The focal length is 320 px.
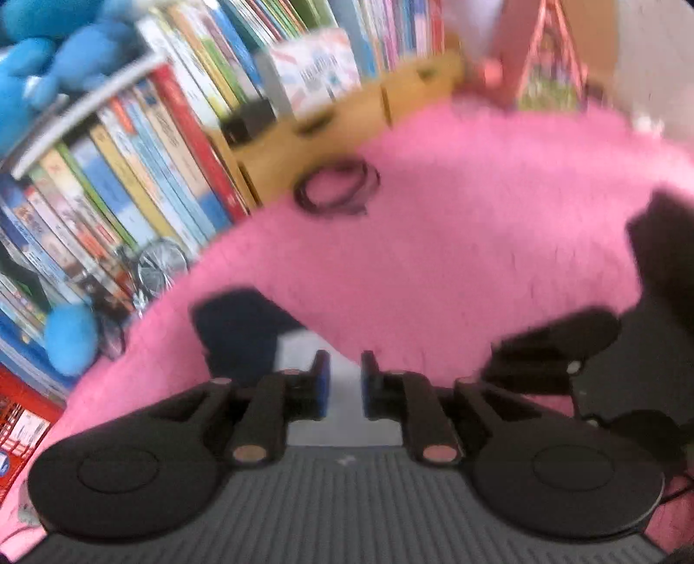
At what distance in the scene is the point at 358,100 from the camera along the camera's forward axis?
39.8cm

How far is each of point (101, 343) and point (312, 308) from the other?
251mm

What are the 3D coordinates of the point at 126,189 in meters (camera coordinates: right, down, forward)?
(-0.251, -0.107, 0.298)

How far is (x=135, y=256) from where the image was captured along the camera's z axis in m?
0.321

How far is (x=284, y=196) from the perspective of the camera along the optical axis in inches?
15.34

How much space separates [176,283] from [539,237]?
391 mm

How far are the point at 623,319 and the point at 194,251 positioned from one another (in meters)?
0.419

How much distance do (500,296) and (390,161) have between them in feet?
0.788

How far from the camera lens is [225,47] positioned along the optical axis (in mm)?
305

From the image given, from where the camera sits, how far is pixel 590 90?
0.416 meters

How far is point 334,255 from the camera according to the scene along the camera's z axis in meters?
0.314

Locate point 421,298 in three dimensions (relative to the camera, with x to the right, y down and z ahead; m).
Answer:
(0.062, 0.013, 0.261)

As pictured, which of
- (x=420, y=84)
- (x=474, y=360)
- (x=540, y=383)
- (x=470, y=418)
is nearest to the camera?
(x=470, y=418)

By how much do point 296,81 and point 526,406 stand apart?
0.401m

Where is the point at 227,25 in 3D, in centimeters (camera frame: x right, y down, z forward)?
(-14.8, -32.2, 29.0)

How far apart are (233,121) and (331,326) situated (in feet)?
0.846

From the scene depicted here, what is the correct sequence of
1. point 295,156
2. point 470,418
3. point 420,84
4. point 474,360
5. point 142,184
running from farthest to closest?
1. point 420,84
2. point 295,156
3. point 142,184
4. point 474,360
5. point 470,418

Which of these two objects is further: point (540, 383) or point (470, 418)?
point (540, 383)

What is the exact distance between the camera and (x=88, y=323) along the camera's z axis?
0.857 ft

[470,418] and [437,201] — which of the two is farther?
[437,201]

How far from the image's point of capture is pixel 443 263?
0.911ft

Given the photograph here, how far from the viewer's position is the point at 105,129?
0.245m

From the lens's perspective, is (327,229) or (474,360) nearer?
(474,360)
